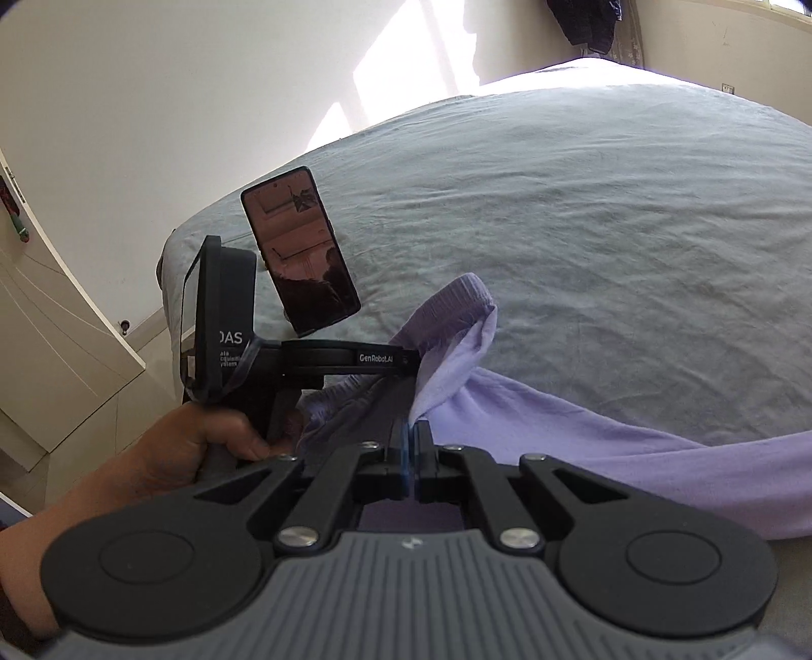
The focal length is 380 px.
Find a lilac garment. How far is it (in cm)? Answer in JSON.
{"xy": [678, 466], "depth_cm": 14.7}
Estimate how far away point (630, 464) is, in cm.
16.6
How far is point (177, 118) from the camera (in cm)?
107.9
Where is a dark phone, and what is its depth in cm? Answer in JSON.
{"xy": [285, 211], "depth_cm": 35.0}
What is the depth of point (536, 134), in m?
0.63
